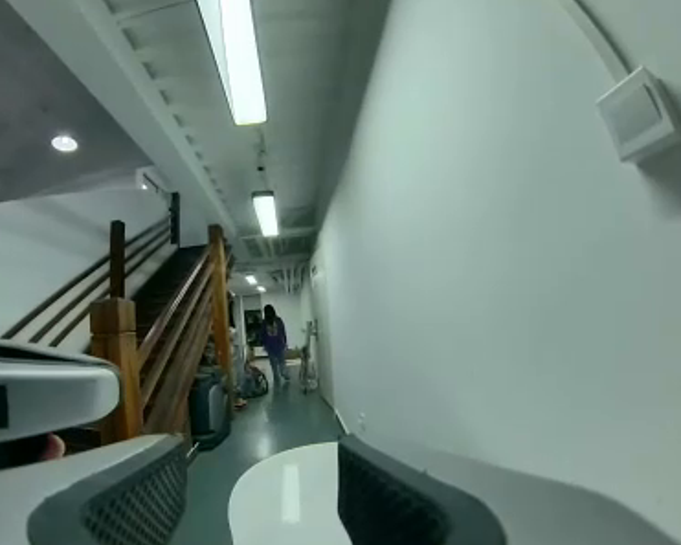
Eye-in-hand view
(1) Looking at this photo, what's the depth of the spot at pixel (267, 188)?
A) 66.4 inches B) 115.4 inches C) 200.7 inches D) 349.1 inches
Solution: B
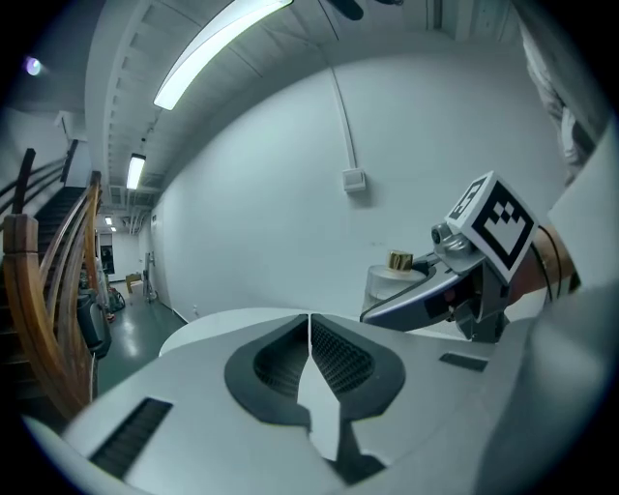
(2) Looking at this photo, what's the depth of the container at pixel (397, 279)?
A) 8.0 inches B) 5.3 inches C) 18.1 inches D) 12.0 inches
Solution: B
